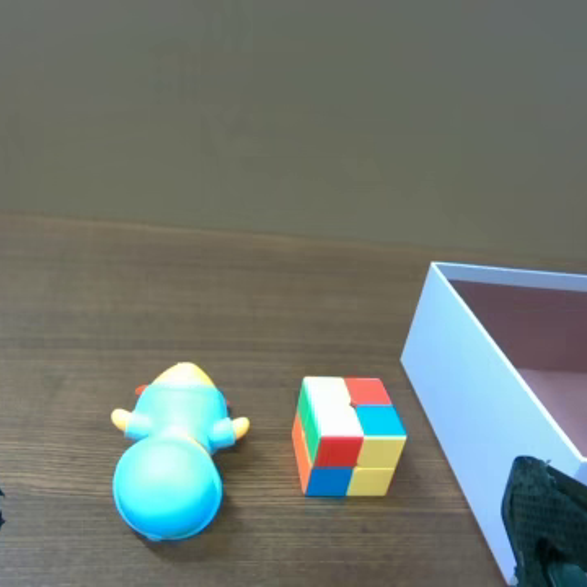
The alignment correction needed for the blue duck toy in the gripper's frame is 4 centimeters left and 12 centimeters down.
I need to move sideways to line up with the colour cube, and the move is 5 centimeters right.
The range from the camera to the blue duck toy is 25 centimeters.
